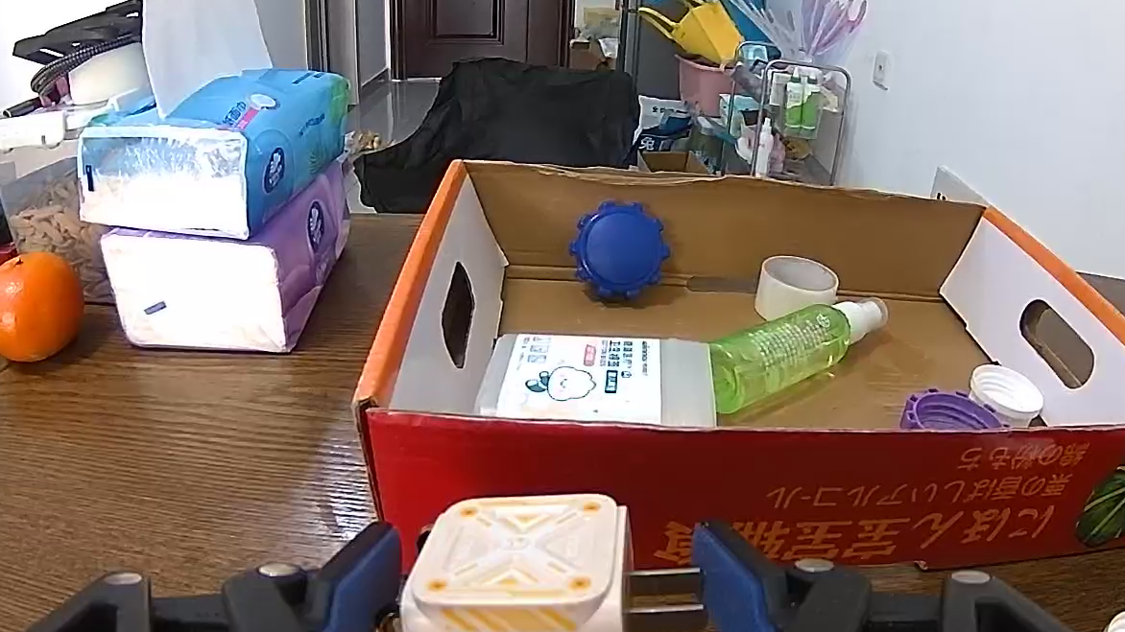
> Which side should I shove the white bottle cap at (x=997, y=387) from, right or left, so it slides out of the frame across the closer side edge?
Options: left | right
left
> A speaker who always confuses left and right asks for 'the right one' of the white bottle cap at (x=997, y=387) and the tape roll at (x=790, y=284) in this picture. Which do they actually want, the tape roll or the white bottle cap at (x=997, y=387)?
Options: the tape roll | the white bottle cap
the tape roll
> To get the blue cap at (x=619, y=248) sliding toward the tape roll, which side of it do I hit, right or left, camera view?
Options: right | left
left
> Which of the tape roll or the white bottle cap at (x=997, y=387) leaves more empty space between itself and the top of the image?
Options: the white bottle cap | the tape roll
the white bottle cap
